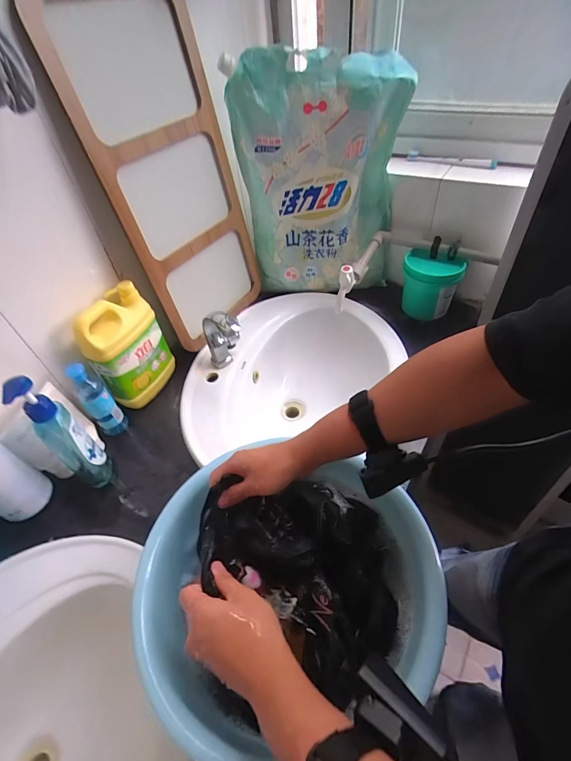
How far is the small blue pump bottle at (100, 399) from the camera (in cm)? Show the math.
Edge pixels: (70, 363), (119, 434)
Physical span ≈ 15.6 cm
Apparent span = √((119 − 70)² + (434 − 363)²) = 86 px
Focal length ≈ 360 px
Depth = focal length × physical span ÷ apparent span = 360 × 15.6 ÷ 86 = 65.3 cm
